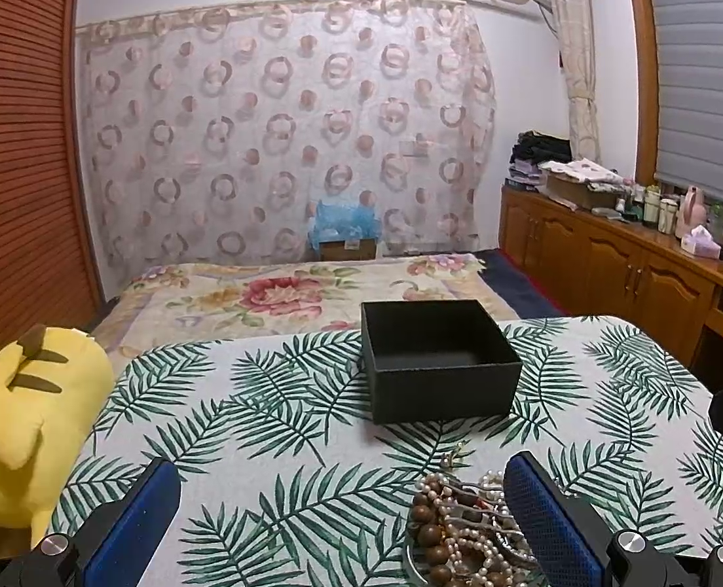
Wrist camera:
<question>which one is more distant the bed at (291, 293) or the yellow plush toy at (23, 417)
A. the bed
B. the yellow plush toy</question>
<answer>A</answer>
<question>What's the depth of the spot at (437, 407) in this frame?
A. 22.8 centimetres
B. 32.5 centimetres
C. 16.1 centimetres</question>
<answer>B</answer>
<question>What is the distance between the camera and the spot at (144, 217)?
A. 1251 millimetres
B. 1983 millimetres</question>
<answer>B</answer>
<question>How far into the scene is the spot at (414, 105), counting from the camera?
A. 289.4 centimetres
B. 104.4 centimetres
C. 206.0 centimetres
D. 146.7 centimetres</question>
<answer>C</answer>
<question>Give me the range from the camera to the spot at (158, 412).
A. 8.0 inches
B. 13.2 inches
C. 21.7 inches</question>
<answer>B</answer>
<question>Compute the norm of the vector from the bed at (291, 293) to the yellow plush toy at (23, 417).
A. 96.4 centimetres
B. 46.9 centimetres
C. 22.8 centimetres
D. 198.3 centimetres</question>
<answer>A</answer>
